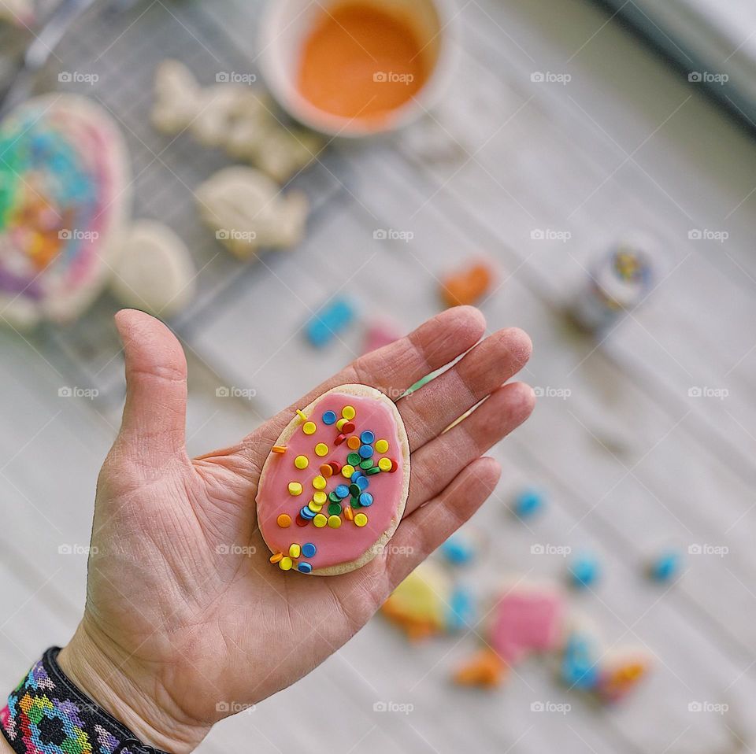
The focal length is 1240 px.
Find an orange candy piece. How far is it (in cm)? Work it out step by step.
Position in the image: (467, 285)
Opposite edges: (442, 298), (491, 271)
Span in pixels = sqrt((491 - 442)^2 + (298 - 271)^2) = 56 px
Actual span ≈ 2.8 cm
Depth = focal length * actual span / span in pixels = 1240 * 2.8 / 56 = 62.0 cm
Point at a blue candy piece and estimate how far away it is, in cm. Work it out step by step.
Position in the image: (580, 663)
Opposite edges: (579, 633), (581, 689)
Span in pixels = sqrt((581 - 579)^2 + (689 - 633)^2) = 56 px
Actual span ≈ 2.8 cm
Depth = focal length * actual span / span in pixels = 1240 * 2.8 / 56 = 62.0 cm
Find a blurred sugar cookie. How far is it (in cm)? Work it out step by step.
Position in the image: (251, 211)
Opposite edges: (194, 192), (304, 229)
Span in pixels = sqrt((304 - 194)^2 + (229 - 192)^2) = 116 px
Actual span ≈ 5.8 cm
Depth = focal length * actual span / span in pixels = 1240 * 5.8 / 116 = 62.0 cm
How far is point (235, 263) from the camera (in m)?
0.635
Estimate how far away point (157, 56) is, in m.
0.645
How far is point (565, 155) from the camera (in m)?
0.650
